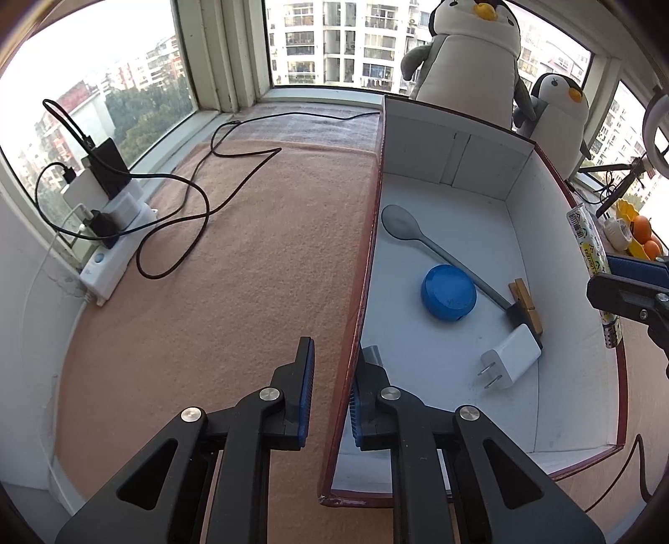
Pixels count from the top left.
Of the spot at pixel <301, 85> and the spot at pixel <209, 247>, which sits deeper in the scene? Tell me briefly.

The spot at pixel <301, 85> is farther.

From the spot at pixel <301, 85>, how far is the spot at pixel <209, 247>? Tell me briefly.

Roughly 41.7 centimeters.

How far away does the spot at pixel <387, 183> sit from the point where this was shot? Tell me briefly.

That's 28.5 centimeters.

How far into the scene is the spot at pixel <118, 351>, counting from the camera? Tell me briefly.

That's 17.9 centimeters.

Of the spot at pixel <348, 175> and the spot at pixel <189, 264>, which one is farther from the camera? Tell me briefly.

Farther: the spot at pixel <348, 175>

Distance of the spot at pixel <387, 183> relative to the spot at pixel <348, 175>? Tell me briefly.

~4.7 centimeters

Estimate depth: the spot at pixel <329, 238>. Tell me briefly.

About 24.3 centimeters.

